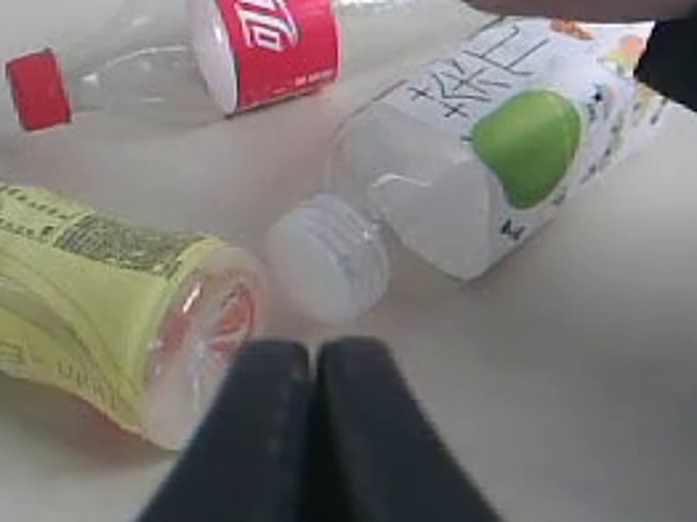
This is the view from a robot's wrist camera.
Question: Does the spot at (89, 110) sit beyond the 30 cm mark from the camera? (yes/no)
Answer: yes

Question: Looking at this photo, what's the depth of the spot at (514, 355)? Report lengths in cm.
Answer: approximately 45.4 cm

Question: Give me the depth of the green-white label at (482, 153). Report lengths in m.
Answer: approximately 0.440 m

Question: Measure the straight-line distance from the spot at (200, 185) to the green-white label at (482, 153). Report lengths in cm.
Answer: approximately 13.7 cm

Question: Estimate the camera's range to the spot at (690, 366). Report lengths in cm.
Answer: approximately 44.9 cm

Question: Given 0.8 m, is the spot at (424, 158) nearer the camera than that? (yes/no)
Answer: yes

